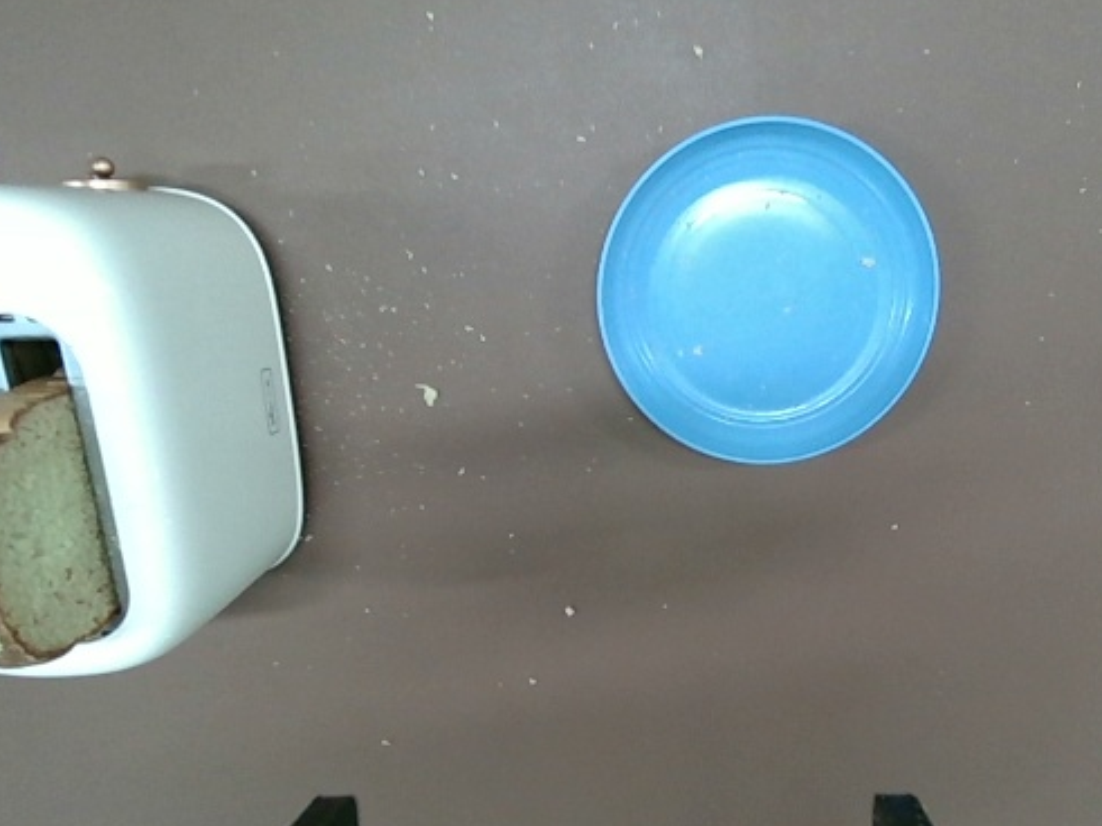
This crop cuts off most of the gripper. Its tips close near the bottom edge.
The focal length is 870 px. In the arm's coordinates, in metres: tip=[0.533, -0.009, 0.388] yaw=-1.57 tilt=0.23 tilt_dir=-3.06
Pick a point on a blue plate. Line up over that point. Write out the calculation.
Blue plate: pixel (768, 288)
Where the gripper would land: (642, 393)
Error right in the picture ≈ 0.076 m
Error up in the picture ≈ 0.059 m
Picture right, in the arm's axes = (cos(yaw), sin(yaw)) = (cos(-1.57), sin(-1.57)) = (0.001, -1.000)
Picture up, in the arm's axes = (-sin(yaw), cos(yaw)) = (1.000, 0.001)
Move = error right × picture right + error up × picture up = 0.076 × (0.001, -1.000) + 0.059 × (1.000, 0.001) = (0.059, -0.076) m
Target = tip + move = (0.533, -0.009) + (0.059, -0.076) = (0.592, -0.085) m
Distance to move = √(0.059² + (-0.076)²) = 0.096 m
Lined up before moving (within 0.02 m)? 0.096 ≥ 0.02, so no
